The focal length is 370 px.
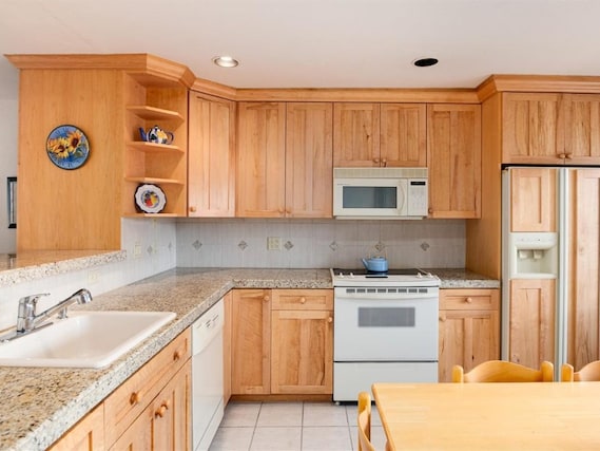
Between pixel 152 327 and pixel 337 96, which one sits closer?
pixel 152 327

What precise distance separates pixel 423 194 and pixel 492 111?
2.55 feet

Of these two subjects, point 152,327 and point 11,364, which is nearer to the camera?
point 11,364

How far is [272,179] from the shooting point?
2.91m

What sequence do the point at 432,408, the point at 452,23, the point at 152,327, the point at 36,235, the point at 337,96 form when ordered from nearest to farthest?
the point at 432,408 < the point at 152,327 < the point at 452,23 < the point at 36,235 < the point at 337,96

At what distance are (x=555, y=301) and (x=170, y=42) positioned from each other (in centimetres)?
292

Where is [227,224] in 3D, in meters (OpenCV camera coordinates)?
(-0.64, -0.01, 3.26)

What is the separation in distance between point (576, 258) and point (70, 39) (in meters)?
3.37

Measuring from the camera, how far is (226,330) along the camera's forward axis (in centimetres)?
255

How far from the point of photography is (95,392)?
1.02 metres

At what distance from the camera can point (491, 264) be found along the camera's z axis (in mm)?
2669

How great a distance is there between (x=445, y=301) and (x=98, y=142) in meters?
2.52

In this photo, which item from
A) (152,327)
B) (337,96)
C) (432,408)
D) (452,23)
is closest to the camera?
(432,408)

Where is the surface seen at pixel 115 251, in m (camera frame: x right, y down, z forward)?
(-1.09, 0.16, 2.21)

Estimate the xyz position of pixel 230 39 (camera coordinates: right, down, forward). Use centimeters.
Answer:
(-39, -103, 206)

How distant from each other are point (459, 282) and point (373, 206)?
32.2 inches

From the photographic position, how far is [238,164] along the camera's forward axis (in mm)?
2914

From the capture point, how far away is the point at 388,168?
2.80 m

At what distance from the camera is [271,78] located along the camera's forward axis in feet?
8.67

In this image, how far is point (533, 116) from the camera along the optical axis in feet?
8.35

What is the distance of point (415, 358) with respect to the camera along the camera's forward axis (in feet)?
8.39

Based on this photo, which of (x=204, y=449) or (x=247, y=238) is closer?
(x=204, y=449)

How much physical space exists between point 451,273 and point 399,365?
2.90 feet
